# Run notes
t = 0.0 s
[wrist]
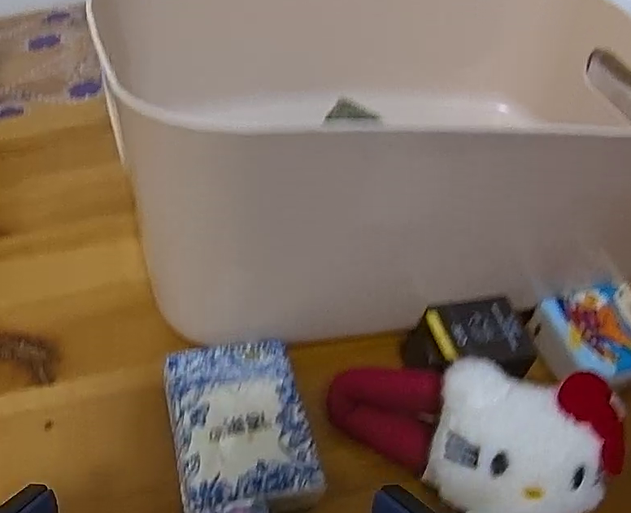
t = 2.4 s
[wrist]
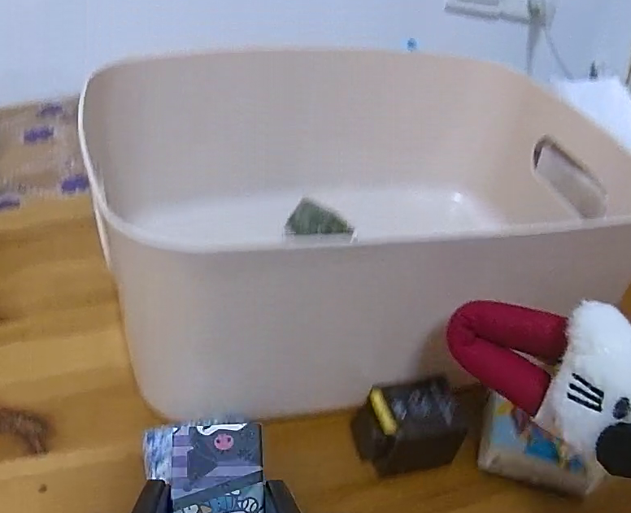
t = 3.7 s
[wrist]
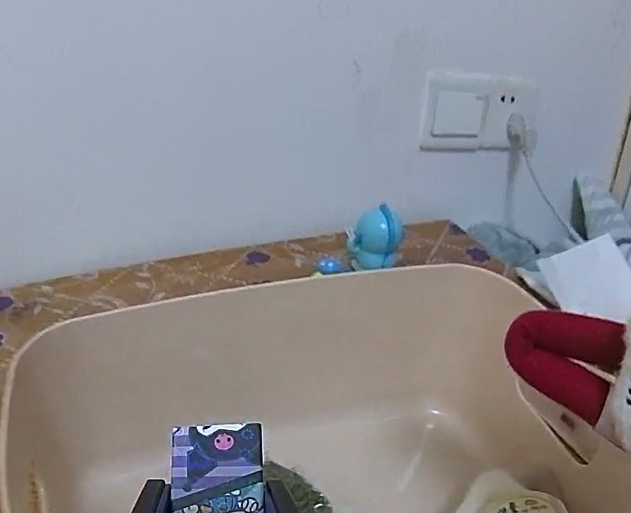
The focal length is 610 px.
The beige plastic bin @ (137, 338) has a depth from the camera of 12.3in.
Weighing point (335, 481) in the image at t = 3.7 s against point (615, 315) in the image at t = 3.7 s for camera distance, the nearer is point (335, 481) in the image at t = 3.7 s.
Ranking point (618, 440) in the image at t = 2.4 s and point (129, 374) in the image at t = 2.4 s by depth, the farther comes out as point (129, 374) in the image at t = 2.4 s.
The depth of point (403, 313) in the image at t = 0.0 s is 9.6in.
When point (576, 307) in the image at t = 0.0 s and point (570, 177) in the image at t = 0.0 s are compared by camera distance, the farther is point (576, 307) in the image at t = 0.0 s.
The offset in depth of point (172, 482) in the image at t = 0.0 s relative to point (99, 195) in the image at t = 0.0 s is -4.2in.
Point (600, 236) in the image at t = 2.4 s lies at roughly 10.0in from the camera.
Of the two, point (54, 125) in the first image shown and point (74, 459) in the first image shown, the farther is point (54, 125) in the first image shown.
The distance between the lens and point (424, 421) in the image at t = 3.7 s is 16.2in.
